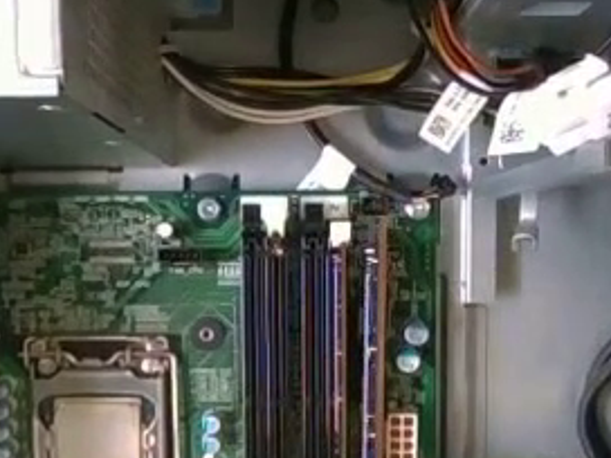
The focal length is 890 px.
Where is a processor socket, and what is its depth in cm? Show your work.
Position in the image: (104, 391)
Edges: (34, 442), (173, 430)
Apparent span = √((173 − 34)² + (442 − 430)²) = 140 px
Actual span ≈ 4.8 cm
Distance from the camera = focal length × actual span ÷ apparent span = 890 × 4.8 ÷ 140 = 30.5 cm
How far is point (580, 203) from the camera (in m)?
0.326
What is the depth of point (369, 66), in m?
0.313
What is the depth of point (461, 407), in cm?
32.7
